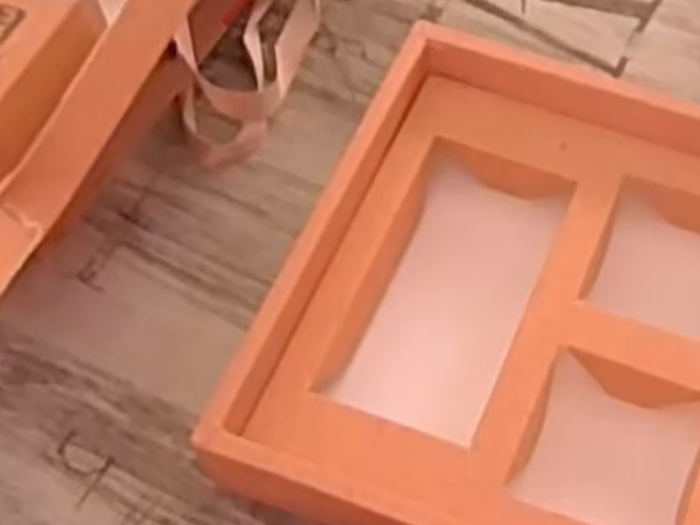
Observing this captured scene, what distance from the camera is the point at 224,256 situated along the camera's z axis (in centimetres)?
64.6

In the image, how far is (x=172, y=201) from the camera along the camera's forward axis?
0.670 m

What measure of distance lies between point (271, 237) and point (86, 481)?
0.561 feet

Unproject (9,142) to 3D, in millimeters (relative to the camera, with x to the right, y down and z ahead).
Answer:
(-161, -56, 561)

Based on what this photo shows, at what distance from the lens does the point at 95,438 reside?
592mm

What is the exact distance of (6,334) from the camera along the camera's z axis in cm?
62.6

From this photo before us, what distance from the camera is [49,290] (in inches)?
25.20

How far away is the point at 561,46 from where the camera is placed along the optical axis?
2.312 ft

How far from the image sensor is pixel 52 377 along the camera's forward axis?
0.613m

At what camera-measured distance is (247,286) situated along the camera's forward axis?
63.3cm

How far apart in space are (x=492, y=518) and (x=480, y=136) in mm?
235

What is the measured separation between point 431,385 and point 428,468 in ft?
0.195

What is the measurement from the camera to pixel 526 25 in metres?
0.718

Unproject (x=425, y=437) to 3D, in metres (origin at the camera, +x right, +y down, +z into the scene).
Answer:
(0.037, 0.086, 0.534)

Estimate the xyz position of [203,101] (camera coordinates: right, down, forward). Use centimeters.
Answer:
(-8.6, -9.6, 68.9)
